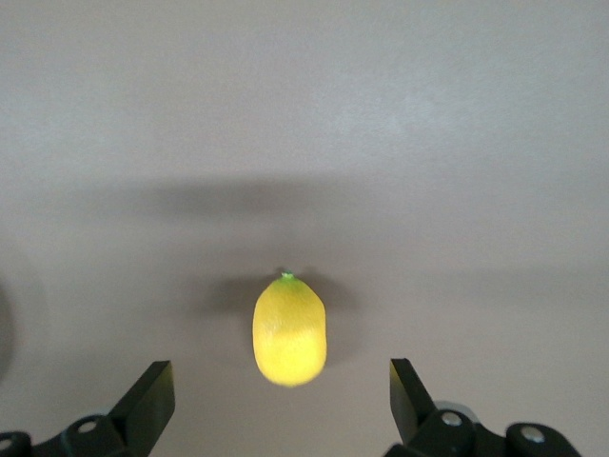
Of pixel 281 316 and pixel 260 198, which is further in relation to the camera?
pixel 260 198

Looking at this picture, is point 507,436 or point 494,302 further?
point 494,302

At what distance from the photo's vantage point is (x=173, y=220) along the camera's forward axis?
0.313 m

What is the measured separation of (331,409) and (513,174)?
26.1 centimetres

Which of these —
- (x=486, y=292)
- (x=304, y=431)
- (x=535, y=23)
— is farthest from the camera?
(x=304, y=431)

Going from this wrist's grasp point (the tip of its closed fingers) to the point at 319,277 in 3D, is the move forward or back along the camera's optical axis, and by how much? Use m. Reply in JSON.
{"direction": "forward", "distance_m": 0.154}

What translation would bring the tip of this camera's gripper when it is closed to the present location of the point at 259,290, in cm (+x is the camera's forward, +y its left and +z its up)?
(15.9, 3.1, 0.7)

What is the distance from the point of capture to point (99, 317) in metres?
0.336

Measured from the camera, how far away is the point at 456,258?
1.009ft

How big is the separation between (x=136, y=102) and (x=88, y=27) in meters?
0.065

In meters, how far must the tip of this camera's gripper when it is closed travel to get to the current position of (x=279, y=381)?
0.132

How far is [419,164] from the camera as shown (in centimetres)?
29.3

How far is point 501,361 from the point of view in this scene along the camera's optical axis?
0.325 m

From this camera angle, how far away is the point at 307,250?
31.3cm

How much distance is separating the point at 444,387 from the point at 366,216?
174mm

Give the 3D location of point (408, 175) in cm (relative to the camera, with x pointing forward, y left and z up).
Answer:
(29.6, -8.2, 4.4)

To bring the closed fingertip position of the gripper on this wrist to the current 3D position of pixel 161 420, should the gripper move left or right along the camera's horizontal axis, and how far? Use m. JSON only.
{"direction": "left", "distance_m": 0.043}

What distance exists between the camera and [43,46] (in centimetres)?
28.9

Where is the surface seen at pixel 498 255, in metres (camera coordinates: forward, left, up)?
(0.305, -0.160, -0.021)

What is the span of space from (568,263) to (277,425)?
29.6cm

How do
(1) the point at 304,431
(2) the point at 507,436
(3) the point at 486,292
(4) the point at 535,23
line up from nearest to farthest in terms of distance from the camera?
(2) the point at 507,436 < (4) the point at 535,23 < (3) the point at 486,292 < (1) the point at 304,431

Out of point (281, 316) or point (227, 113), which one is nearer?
point (281, 316)

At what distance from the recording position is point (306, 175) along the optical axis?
30.0 centimetres

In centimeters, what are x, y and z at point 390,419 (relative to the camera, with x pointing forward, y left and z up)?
(34.3, -7.9, -17.7)

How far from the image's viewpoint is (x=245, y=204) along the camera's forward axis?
1.008 ft

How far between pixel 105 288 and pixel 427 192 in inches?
11.53
